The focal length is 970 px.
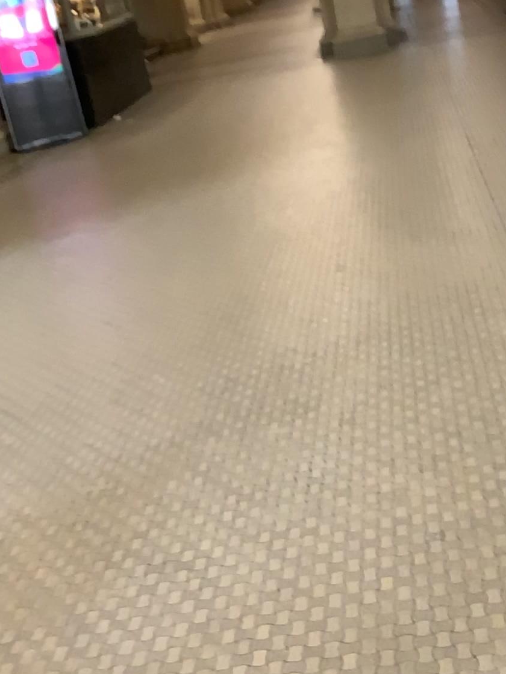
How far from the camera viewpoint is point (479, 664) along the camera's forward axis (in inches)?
78.1

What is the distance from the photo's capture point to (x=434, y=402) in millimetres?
3011

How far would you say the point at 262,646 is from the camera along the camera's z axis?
2171 mm

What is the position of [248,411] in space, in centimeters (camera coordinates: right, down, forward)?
(-1, 24, 323)

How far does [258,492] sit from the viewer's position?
274 cm

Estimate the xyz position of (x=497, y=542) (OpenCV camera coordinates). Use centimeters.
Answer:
(58, 49, 231)

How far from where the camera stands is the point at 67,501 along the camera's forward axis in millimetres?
2927

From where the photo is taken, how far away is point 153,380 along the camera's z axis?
3.63 metres

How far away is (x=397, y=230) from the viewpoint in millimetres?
4634

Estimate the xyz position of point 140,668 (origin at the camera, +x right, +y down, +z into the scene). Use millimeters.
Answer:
(-242, 718, 2196)

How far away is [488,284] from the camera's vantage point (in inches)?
150

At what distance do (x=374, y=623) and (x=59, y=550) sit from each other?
3.12 ft

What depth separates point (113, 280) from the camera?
15.9 feet
